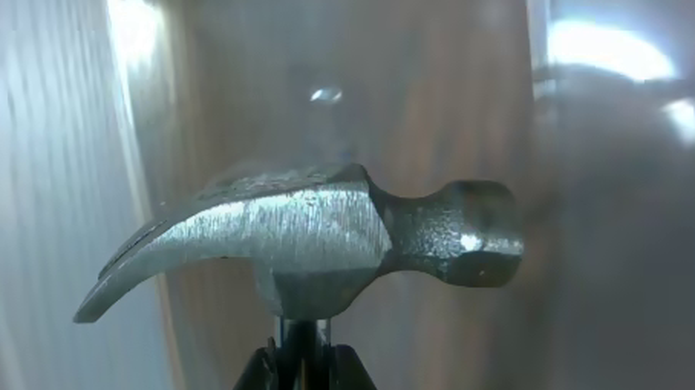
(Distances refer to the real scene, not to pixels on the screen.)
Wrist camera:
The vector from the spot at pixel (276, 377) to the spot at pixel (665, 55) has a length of 19 centimetres.
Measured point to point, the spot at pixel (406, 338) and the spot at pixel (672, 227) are 11 centimetres apart.
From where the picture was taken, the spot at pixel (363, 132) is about 20 centimetres away.
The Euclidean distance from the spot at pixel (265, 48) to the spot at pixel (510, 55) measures 9 centimetres.
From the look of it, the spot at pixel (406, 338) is 21 centimetres from the camera.
